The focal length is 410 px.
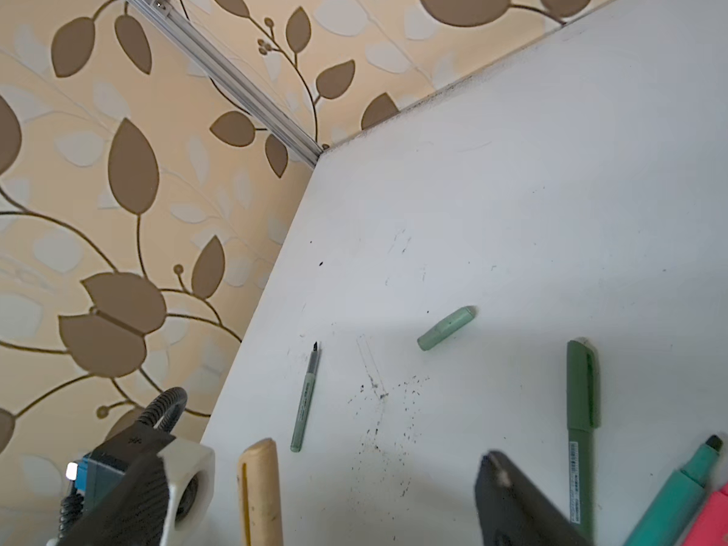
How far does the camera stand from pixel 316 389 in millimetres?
494

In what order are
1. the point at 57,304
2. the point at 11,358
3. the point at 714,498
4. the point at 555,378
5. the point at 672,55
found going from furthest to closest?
the point at 57,304, the point at 11,358, the point at 672,55, the point at 555,378, the point at 714,498

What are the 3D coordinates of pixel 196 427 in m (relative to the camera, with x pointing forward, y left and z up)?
(0.685, 0.289, -0.244)

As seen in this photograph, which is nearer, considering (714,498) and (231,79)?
(714,498)

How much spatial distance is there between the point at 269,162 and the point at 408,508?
2.139 feet

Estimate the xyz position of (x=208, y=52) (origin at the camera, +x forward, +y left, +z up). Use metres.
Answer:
(0.699, 0.287, 0.379)

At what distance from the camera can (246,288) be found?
0.77 metres

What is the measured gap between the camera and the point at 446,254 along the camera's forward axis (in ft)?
1.50

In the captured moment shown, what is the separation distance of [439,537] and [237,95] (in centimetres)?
73.4

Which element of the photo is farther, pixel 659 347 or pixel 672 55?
pixel 672 55

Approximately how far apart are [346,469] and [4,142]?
1.975 ft

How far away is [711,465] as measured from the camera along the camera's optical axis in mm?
251

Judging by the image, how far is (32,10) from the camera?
0.53m

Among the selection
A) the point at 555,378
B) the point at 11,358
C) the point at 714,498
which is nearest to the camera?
the point at 714,498

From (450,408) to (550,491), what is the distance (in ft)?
0.30

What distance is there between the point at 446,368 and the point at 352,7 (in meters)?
0.49

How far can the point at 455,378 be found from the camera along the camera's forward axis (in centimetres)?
37.7

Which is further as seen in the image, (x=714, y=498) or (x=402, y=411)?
(x=402, y=411)

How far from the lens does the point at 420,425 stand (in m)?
0.38

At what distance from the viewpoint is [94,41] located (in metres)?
0.59

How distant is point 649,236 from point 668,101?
0.419 ft

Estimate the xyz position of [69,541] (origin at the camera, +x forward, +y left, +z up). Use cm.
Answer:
(6.7, 5.0, -4.3)

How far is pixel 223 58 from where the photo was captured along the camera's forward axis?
0.72 meters
